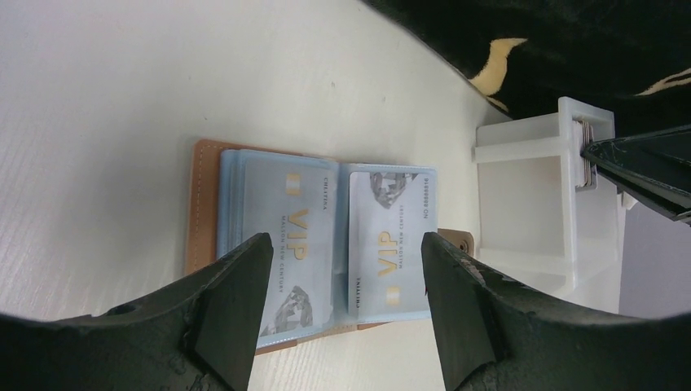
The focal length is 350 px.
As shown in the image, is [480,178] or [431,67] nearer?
[431,67]

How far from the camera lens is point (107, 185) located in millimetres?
140

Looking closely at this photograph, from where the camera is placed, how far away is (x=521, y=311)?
6.8 centimetres

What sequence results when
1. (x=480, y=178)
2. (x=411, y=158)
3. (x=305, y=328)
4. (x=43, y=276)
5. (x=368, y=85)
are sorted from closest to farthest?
(x=43, y=276)
(x=305, y=328)
(x=368, y=85)
(x=411, y=158)
(x=480, y=178)

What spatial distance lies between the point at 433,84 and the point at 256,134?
0.524ft

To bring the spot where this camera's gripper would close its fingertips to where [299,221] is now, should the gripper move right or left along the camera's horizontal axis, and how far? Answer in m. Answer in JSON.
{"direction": "left", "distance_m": 0.025}

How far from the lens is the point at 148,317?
65mm

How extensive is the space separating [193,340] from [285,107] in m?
0.143

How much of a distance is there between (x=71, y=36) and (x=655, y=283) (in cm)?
85.6

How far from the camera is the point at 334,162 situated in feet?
0.667

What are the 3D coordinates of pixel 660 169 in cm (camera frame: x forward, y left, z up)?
(25.9, -23.0, 2.0)

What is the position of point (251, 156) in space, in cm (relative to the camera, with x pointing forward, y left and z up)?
(16.8, 4.8, 1.9)

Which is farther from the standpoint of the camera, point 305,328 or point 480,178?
point 480,178

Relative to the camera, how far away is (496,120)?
1.114 ft

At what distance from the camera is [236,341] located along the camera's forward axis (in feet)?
0.331

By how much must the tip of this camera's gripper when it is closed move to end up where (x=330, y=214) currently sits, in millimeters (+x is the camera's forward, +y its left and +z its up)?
(49, 10, 9)

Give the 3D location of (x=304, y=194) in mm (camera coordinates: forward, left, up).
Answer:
(188, 25, 1)

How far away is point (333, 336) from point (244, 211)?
0.325 ft

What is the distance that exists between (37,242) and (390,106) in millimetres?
202

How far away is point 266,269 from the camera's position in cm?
13.6

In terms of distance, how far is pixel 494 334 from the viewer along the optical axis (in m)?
0.075

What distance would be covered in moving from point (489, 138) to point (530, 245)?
9.6 centimetres

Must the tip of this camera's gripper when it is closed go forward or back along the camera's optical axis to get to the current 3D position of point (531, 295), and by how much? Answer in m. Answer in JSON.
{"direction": "back", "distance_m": 0.068}

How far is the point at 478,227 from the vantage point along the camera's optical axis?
31.6cm

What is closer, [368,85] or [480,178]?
[368,85]

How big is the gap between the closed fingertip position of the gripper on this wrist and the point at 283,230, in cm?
4.4

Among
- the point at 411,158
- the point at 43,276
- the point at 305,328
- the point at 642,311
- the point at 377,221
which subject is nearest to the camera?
the point at 43,276
